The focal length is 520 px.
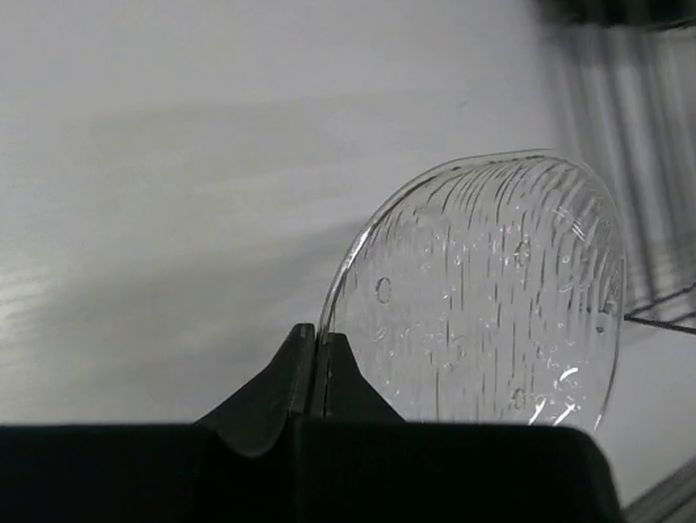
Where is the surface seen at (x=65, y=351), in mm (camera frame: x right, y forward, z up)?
(-111, 198, -35)

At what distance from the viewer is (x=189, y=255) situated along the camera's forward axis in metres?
0.225

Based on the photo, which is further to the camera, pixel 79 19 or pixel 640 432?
pixel 640 432

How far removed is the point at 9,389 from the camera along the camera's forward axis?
0.187 metres

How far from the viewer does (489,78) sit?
12.72 inches

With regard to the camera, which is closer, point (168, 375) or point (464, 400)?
point (464, 400)

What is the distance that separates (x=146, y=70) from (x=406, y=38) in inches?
5.75

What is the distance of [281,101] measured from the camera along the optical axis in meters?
0.254

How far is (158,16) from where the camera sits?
23.0 centimetres

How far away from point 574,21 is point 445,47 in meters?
0.089

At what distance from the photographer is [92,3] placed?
0.217 meters

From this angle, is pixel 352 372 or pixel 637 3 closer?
pixel 352 372

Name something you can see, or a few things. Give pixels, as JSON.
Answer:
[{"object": "clear speckled round plate", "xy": [499, 292]}]

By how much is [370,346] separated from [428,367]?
22mm

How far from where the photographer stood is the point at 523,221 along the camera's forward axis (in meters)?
0.180

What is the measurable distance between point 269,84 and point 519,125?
16.7cm

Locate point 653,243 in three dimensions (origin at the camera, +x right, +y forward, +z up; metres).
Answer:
(0.229, 0.388, 0.013)

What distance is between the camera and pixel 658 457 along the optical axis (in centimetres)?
37.1
